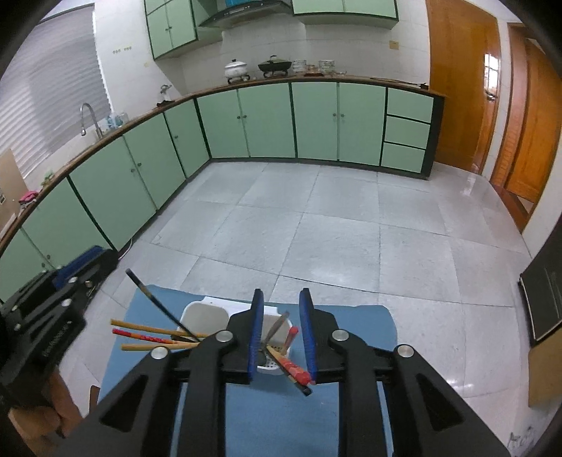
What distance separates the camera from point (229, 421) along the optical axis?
248 millimetres

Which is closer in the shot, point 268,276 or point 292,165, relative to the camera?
point 268,276

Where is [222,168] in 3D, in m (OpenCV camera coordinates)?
(-0.571, -0.689, 1.985)

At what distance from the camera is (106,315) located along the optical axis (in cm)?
93.6

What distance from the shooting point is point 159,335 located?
14.31 inches

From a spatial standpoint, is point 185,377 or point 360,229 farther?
point 360,229

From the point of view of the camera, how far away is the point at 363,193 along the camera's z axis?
4.806 ft

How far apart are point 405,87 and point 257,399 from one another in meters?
1.815

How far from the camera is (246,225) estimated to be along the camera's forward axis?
1.356 meters

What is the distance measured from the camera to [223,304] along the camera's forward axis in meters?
0.276

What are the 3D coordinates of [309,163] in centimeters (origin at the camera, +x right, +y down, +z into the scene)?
(25.3, -67.2, 183.8)

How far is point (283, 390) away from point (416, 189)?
1714 mm

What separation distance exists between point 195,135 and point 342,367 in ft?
7.183

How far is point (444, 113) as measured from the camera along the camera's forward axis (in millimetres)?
1392

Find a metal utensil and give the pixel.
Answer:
(276, 324)

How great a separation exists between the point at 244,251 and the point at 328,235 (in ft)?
1.597

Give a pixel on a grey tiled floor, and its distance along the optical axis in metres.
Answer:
(334,229), 1.248 metres

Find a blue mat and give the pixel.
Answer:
(281, 414)

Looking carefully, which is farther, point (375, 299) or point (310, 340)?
point (375, 299)

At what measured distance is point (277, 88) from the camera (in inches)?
55.23

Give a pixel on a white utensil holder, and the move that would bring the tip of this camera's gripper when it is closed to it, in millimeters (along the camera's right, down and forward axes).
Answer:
(206,316), offset (-109, 74, 154)
